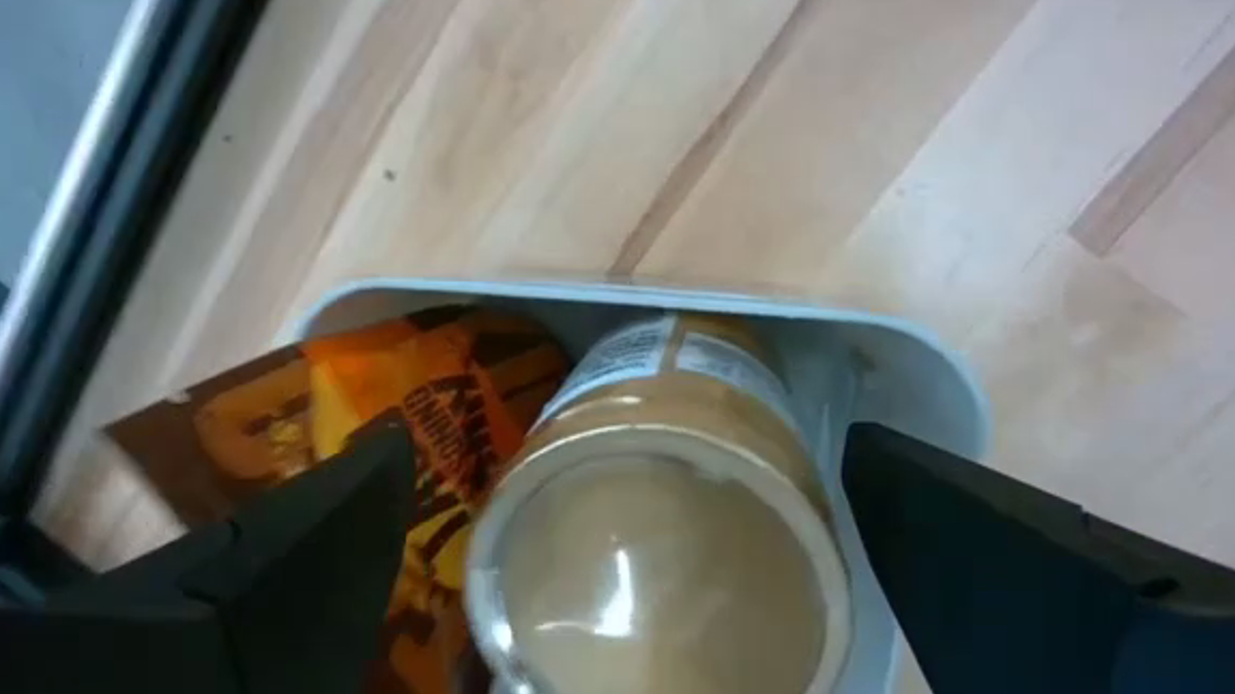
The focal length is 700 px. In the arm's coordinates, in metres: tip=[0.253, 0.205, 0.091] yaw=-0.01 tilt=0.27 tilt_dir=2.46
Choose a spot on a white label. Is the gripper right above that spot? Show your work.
White label: pixel (701, 357)
Where the gripper would land: (630, 451)
Gap right in the image ≈ 0.010 m
Gap up in the image ≈ 0.010 m
Image right, in the arm's axes = (cos(yaw), sin(yaw)) = (cos(-0.01), sin(-0.01)) = (1.000, -0.010)
Image up, in the arm's axes = (-sin(yaw), cos(yaw)) = (0.010, 1.000)
Move = gap right * image right + gap up * image up = 0.010 * (1.000, -0.010) + 0.010 * (0.010, 1.000) = (0.010, 0.010) m
Goal = tip + move = (0.253, 0.205) + (0.010, 0.010) = (0.263, 0.215) m
Distance to move = sqrt(0.010^2 + 0.010^2) = 0.014 m
Lined up (within 0.02 m)? 0.014 < 0.02, so yes
